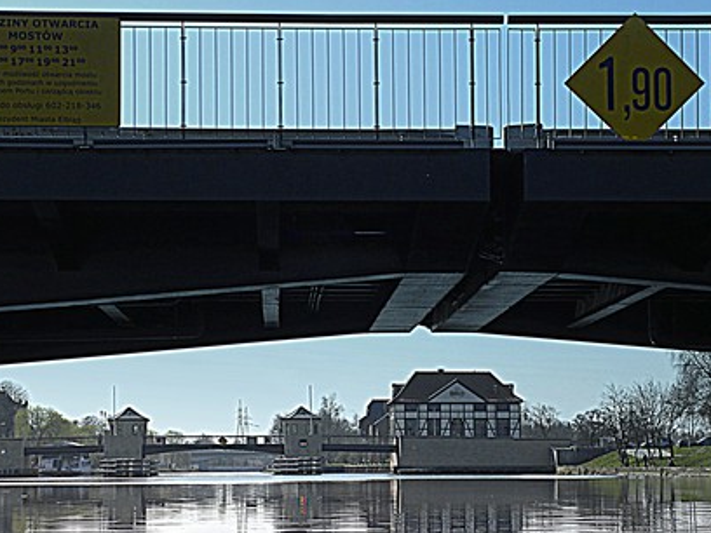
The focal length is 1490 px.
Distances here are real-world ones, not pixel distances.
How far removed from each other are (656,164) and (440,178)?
223cm

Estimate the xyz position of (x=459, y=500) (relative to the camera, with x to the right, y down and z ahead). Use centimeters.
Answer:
(247, 559, 3555)

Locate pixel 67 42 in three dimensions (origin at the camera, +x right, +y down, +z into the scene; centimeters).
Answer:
(-314, -244, 1632)

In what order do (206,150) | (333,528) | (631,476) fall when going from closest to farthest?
(206,150) < (333,528) < (631,476)

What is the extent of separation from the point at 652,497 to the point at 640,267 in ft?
71.8

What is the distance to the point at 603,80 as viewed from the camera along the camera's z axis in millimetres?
16572

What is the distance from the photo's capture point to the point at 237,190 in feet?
49.8

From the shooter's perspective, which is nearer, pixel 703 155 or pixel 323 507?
pixel 703 155

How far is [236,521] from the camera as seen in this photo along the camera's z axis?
84.4 feet

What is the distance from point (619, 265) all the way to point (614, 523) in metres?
7.89

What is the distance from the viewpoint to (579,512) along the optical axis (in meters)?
27.6

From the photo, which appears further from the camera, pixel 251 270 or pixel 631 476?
pixel 631 476

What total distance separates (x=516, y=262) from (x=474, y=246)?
0.51 m

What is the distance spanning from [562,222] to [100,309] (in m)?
8.31

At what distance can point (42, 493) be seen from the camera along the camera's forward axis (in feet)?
154

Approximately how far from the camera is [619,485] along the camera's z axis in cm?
5321

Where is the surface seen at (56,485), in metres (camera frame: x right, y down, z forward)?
(-13.06, 9.56, 65.09)

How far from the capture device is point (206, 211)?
52.5 ft

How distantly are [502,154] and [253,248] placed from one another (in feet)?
10.0

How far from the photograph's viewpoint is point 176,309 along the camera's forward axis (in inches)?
894

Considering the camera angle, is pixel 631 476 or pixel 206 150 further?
pixel 631 476

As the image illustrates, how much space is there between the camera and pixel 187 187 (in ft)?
49.8

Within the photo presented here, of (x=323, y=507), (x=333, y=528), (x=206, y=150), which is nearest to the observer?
(x=206, y=150)
